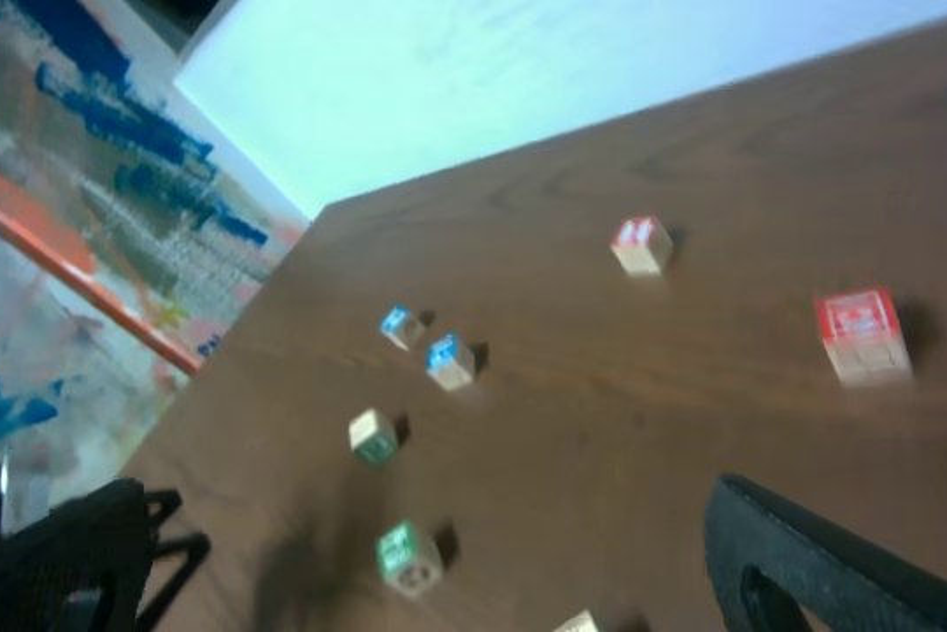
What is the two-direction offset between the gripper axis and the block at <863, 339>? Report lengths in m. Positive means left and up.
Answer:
-0.213, -0.053
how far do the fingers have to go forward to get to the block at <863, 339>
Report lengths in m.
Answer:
0.171
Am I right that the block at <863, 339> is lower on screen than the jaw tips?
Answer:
no
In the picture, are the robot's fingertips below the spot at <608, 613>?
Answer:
no
